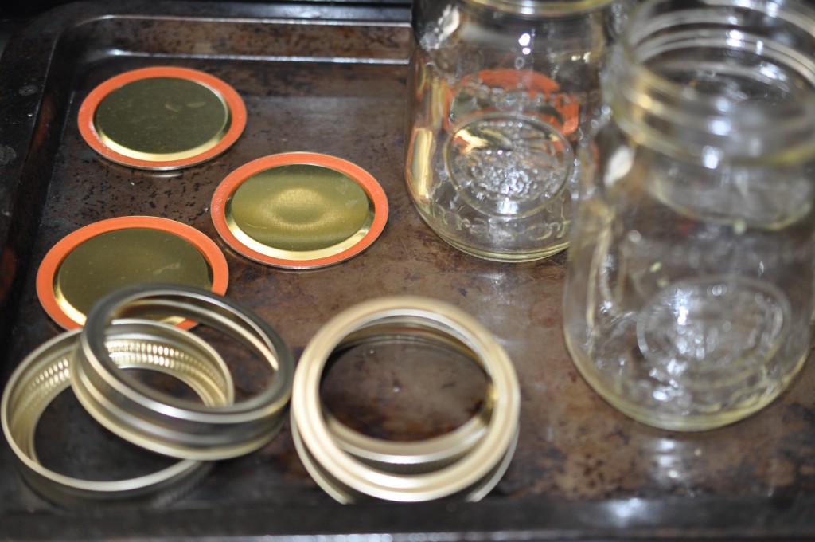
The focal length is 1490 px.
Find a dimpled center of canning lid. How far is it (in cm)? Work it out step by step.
Location: (300, 206)
Edge pixels: (230, 206), (372, 208)
Size in pixels = sqrt((372 - 230)**2 + (208 - 206)**2) = 142 px
Actual size ~ 5.3 cm
Depth = focal length * actual size / size in pixels = 1490 * 5.3 / 142 = 55.6 cm
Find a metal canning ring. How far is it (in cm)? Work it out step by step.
Location: (382, 473)
Edge pixels: (291, 412), (519, 407)
Size in pixels = sqrt((519 - 291)**2 + (412 - 407)**2) = 228 px
Actual size ~ 7.2 cm
Depth = focal length * actual size / size in pixels = 1490 * 7.2 / 228 = 47.1 cm
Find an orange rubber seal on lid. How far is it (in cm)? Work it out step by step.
Location: (138, 257)
Edge pixels: (37, 280), (217, 247)
Size in pixels = sqrt((217 - 37)**2 + (280 - 247)**2) = 183 px
Actual size ~ 6.6 cm
Depth = focal length * actual size / size in pixels = 1490 * 6.6 / 183 = 53.7 cm
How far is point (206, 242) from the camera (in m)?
0.548
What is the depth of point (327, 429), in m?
0.469
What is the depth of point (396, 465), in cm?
46.5
